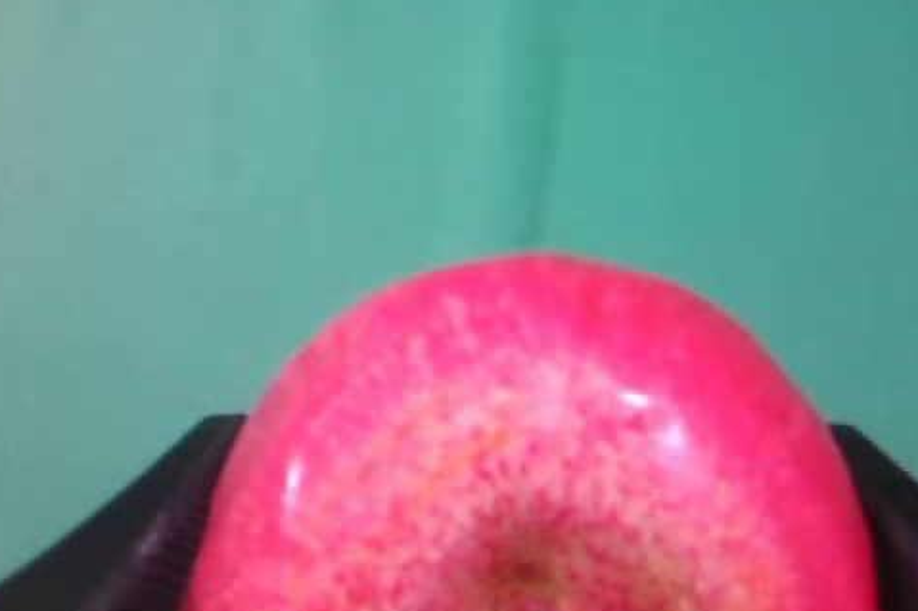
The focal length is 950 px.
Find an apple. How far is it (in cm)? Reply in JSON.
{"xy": [535, 479], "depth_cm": 8.5}
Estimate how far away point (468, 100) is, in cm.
20.3
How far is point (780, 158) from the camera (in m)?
0.195
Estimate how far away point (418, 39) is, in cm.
20.8
